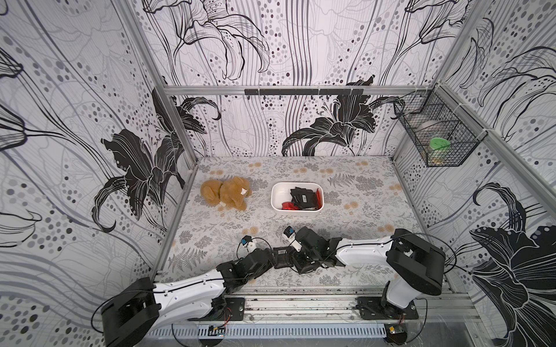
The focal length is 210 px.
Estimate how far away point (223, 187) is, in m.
0.980
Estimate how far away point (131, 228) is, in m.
0.778
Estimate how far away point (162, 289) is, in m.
0.473
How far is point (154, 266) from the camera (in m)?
0.904
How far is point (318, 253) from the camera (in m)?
0.678
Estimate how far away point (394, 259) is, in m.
0.457
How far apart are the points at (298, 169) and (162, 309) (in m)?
0.877
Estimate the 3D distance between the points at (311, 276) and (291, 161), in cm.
63.2
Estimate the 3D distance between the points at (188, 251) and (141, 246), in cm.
17.5
